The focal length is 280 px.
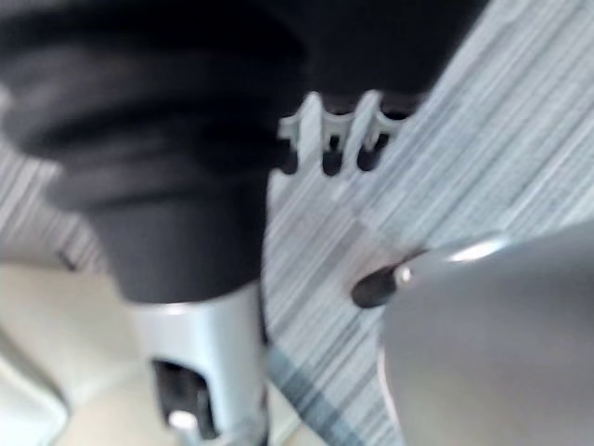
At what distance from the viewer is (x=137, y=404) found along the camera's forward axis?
33.7cm

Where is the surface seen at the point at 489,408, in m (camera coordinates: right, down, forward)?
(0.100, 0.087, 0.139)

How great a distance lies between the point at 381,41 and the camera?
64 millimetres

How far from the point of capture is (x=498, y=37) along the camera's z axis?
508mm

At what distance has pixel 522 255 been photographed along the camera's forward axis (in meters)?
0.166

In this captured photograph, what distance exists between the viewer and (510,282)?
0.159 m

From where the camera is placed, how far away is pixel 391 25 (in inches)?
2.40

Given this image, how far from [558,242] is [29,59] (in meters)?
0.222

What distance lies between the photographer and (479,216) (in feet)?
1.558

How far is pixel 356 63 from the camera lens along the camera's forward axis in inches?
2.73

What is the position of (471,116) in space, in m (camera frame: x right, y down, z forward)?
(0.329, -0.212, 0.505)

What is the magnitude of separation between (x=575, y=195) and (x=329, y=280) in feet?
1.368

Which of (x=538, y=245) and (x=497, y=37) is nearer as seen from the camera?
(x=538, y=245)

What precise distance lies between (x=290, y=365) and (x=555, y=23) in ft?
2.586

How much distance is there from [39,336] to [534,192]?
0.734 metres

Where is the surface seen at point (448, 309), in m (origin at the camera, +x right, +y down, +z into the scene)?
(0.107, 0.051, 0.187)

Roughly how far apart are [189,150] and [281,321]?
0.566 metres

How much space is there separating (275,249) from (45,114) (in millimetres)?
568

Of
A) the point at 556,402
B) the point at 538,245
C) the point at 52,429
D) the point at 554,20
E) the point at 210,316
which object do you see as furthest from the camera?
the point at 554,20

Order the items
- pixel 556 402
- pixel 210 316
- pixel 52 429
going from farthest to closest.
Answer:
pixel 52 429, pixel 556 402, pixel 210 316

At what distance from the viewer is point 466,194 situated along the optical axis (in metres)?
0.487

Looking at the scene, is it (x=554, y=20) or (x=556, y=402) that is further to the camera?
(x=554, y=20)
